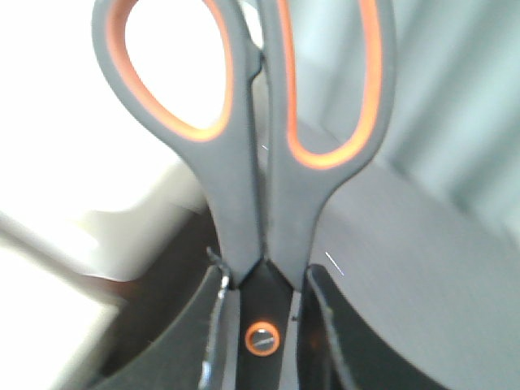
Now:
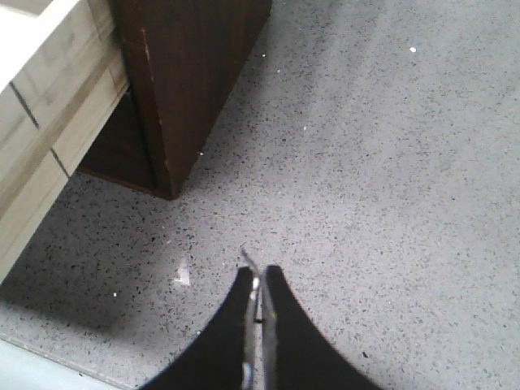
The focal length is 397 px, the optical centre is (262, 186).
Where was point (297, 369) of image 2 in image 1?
on the gripper
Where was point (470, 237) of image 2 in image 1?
out of view
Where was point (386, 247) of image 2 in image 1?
out of view
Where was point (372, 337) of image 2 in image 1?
out of view
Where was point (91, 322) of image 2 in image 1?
out of view
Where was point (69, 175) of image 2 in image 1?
out of view
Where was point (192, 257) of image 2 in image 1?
out of view
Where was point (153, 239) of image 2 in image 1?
out of view
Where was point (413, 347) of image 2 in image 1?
out of view
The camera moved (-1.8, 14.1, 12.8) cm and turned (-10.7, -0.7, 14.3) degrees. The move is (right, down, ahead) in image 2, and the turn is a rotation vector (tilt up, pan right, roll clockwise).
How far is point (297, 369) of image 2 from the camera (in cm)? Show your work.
Match in image 1: it moves with the camera, so can't triangulate
Depth ~ 6.8 cm
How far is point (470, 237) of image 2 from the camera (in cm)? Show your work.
Match in image 1: out of view, so can't triangulate
Depth ~ 31.2 cm
